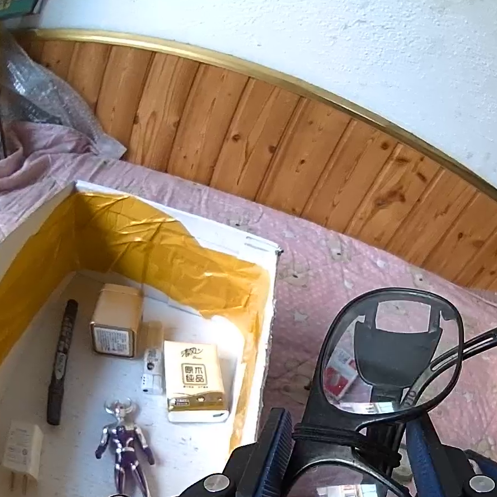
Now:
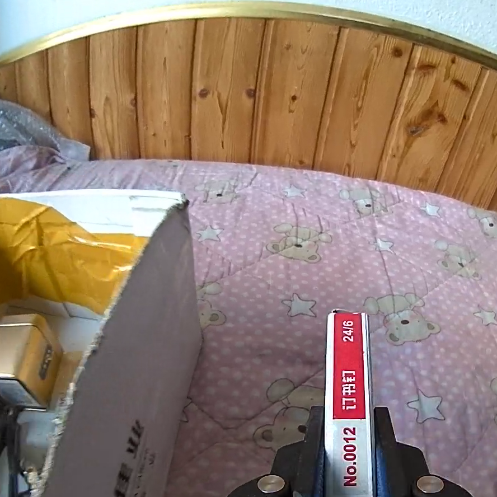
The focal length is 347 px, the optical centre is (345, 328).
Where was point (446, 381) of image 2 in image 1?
hidden
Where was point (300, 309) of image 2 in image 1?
[300, 319]
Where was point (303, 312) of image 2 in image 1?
[301, 320]
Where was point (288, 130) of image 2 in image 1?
[291, 184]
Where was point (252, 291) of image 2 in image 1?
hidden
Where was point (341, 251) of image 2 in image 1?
[322, 284]
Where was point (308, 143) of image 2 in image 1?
[302, 197]
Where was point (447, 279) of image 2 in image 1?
[386, 314]
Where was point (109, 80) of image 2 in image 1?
[160, 98]
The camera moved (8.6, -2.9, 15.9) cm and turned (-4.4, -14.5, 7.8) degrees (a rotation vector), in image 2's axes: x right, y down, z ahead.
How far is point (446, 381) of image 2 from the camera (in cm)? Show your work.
Match in image 1: hidden, so can't triangulate
Depth ≈ 26.0 cm
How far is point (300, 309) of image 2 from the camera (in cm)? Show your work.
Match in image 1: (300, 319)
Lens distortion: small
With the camera's turn undone = (300, 319) rotated by (4.4, 14.5, -7.8) degrees = (385, 292)
Disparity in x = 385 − 300 = 85 px
Pixels from centre = 385 − 345 = 40 px
Depth = (focal length × move right − pixels from centre × move ahead) / disparity = (347 × 8.6 − 40 × 15.9) / 85 = (2984.2 − 636) / 85 = 2348.2 / 85 = 27.6 cm
